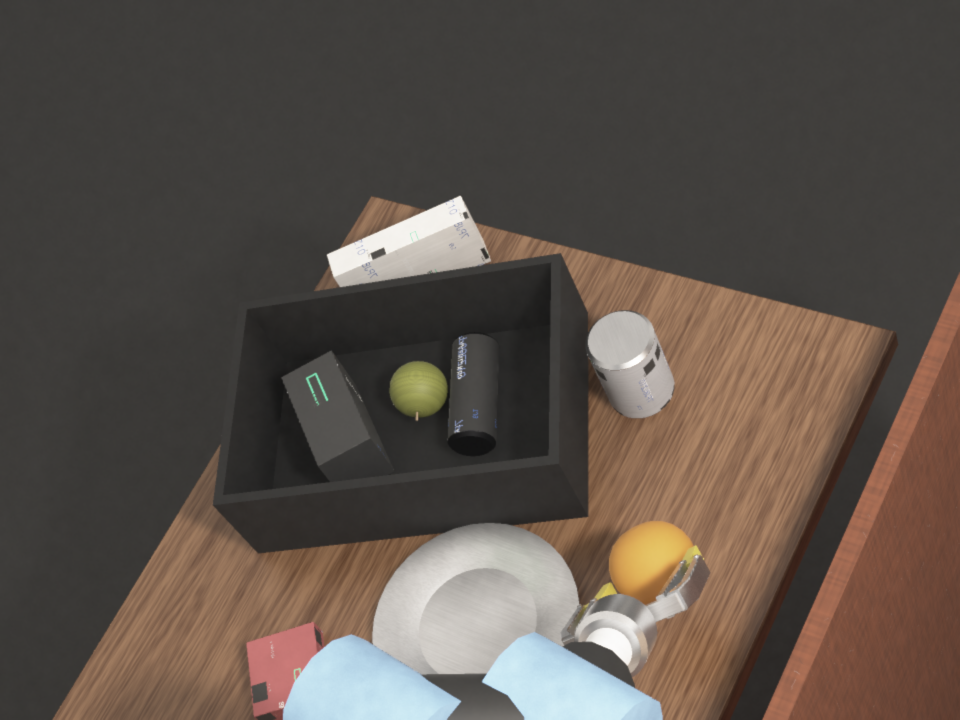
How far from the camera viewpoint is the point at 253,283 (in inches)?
117.29

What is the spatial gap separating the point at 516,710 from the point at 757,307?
73.5 centimetres

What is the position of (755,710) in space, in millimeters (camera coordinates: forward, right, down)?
(2298, 373, 475)

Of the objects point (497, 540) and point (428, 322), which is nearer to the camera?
point (497, 540)

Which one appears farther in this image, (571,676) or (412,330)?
(412,330)

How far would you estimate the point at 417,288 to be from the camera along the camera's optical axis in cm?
188.3

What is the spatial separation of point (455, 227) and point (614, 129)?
1.029 metres

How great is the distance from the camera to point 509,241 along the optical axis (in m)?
2.022

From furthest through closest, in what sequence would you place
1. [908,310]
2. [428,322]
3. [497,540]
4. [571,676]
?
[908,310], [428,322], [497,540], [571,676]

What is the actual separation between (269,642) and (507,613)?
0.257 meters

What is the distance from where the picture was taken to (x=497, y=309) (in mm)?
1913

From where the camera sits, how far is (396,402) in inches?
74.30

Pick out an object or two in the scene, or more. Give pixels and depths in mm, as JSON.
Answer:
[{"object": "box", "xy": [280, 666], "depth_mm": 1778}]

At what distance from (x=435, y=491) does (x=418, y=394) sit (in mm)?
153

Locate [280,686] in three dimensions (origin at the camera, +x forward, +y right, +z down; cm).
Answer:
(176.6, -20.8, 34.0)

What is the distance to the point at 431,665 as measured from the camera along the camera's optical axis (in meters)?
1.752

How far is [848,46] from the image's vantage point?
112.44 inches

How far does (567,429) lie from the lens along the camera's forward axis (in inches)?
69.05
